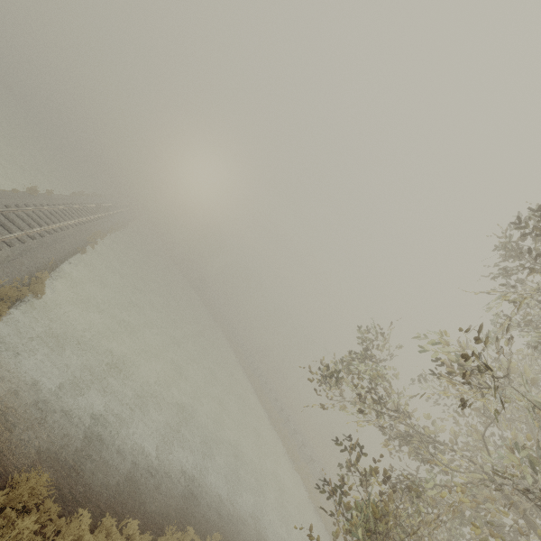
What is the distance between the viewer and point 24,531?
5.71 m

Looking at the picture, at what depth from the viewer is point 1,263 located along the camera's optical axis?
12.4 meters

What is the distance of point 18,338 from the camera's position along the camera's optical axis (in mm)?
11125

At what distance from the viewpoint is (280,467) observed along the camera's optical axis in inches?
989

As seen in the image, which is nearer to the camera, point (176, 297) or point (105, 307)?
point (105, 307)

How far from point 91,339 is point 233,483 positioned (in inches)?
447

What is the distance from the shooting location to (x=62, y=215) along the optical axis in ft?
79.9

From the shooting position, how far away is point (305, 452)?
3318 centimetres

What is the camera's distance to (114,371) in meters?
15.1

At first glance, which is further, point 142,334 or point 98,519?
point 142,334

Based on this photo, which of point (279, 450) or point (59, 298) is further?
point (279, 450)

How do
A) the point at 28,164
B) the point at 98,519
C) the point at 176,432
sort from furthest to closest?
the point at 28,164, the point at 176,432, the point at 98,519

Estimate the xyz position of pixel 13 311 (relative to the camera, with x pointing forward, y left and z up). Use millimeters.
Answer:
(11847, 10817, -1745)

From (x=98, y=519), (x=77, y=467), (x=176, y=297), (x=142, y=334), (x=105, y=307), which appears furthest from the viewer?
(x=176, y=297)

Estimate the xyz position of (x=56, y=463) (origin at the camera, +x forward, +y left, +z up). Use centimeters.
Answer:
(837, 642, -580)

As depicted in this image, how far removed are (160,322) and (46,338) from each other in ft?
54.2

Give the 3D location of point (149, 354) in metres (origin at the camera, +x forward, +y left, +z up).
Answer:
(20.53, 8.79, -6.13)
